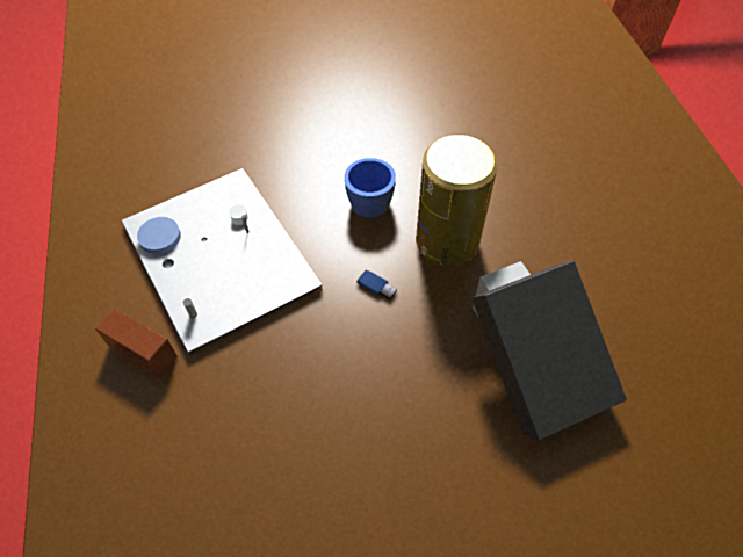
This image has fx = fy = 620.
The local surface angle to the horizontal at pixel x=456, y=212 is 90 deg.
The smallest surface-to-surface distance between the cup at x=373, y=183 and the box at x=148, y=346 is 23 cm.
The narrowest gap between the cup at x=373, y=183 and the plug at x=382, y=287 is 7 cm.
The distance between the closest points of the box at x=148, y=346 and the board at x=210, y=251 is 1 cm.
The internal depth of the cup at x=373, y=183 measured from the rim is 4 cm.
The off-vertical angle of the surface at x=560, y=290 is 60 deg.
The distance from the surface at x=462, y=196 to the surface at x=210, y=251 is 26 cm.
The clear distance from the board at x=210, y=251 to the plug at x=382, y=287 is 3 cm.
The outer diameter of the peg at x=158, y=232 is 4 cm.
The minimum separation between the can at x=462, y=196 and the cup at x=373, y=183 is 4 cm.
